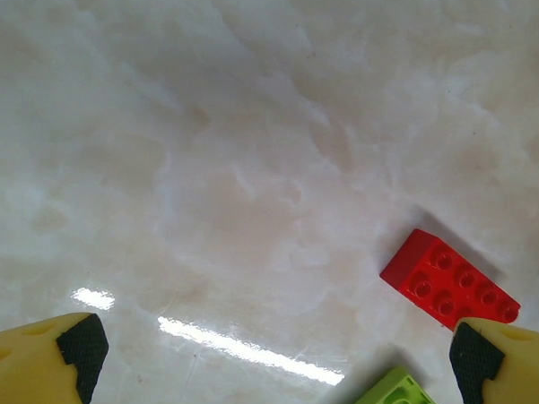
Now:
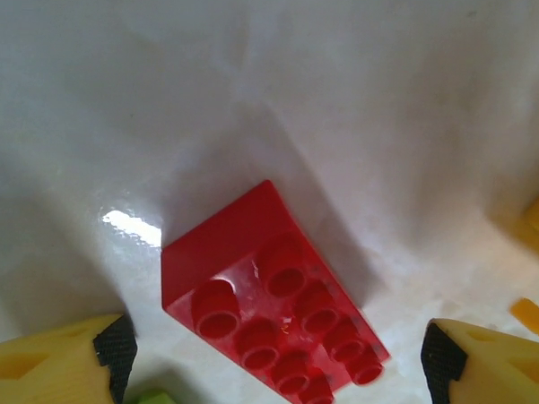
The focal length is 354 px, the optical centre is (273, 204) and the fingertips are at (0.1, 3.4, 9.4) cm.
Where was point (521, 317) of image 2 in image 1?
out of view
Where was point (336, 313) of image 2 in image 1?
[473, 273]
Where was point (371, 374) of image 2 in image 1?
[511, 313]
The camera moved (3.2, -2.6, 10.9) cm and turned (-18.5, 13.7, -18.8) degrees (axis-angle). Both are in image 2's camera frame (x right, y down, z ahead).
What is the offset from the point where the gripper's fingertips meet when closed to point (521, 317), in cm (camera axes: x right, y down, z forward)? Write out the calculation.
Match in image 1: out of view, so can't triangulate
Estimated depth ≈ 9.7 cm
Right of the camera = (x - centre x) * depth / focal length = (521 - 273) * 9.7 / 354 = 6.8 cm
Down from the camera = (y - centre y) * depth / focal length = (317 - 204) * 9.7 / 354 = 3.1 cm
From the fingertips = (right, down, depth) - fingertips = (6.8, 3.1, 9.7) - (0.1, 3.4, 9.4) = (6.7, -0.3, 0.3) cm
Between the fingers? no
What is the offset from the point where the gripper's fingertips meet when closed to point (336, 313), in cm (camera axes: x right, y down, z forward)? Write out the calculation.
Match in image 1: (473, 273)
Lens distortion: small
Without the rotation = (473, 273) rotated by (18.5, -13.7, 18.8) degrees = (359, 199)
Parallax in y = 199 - 313 = -114 px
Pixels from centre = 199 - 204 = -5 px
Depth = (focal length * move down - pixels from centre * move ahead) / parallax = (354 * (-2.6) - (-5) * 10.9) / (-114) = (-920.4 - (-54.5)) / (-114) = -865.9 / (-114) = 7.6 cm
Right of the camera = (x - centre x) * depth / focal length = (336 - 273) * 7.6 / 354 = 1.4 cm
Down from the camera = (y - centre y) * depth / focal length = (313 - 204) * 7.6 / 354 = 2.3 cm
From the fingertips = (right, down, depth) - fingertips = (1.4, 2.3, 7.6) - (0.1, 3.4, 9.4) = (1.3, -1.1, -1.8) cm
Between the fingers? maybe
